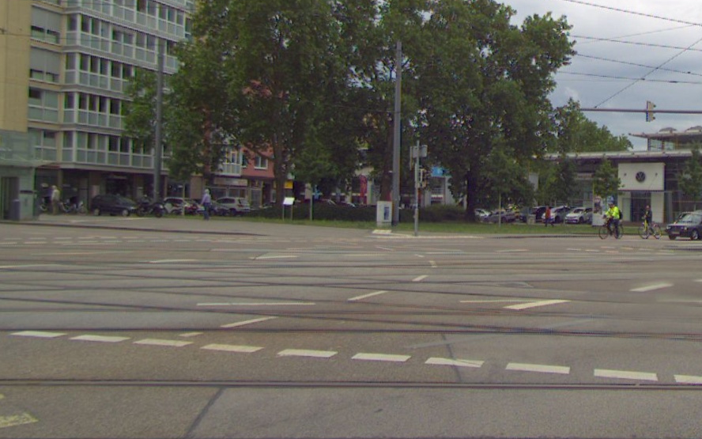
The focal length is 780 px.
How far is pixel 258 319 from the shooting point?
8.67 meters

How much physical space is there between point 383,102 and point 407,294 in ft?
144

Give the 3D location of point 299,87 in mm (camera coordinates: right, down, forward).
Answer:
(-3355, -8577, 53370)

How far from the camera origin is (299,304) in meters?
9.86

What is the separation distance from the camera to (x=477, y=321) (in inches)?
337

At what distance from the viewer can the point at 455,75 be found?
5403 centimetres

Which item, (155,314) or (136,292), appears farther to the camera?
(136,292)

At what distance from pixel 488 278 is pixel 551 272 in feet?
6.43

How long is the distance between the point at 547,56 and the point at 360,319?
61152 mm

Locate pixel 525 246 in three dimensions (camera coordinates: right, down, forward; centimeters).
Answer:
(530, 80, 2318)

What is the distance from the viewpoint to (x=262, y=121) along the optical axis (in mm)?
56692

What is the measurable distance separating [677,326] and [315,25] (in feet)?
151

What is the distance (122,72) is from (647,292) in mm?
51558

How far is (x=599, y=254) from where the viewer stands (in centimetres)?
2062

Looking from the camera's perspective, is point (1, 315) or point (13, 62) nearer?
point (1, 315)

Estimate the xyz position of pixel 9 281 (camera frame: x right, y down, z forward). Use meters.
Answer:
(-4.89, 0.84, 12.20)

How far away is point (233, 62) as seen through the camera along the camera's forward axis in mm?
53352

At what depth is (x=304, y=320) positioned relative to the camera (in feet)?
28.2

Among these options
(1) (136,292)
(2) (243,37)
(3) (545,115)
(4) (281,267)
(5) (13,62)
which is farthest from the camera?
(3) (545,115)

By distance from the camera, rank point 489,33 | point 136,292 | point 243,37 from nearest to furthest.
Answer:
point 136,292 → point 243,37 → point 489,33

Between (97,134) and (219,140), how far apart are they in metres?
8.91

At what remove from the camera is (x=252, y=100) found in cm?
5391

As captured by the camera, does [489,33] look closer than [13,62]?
No
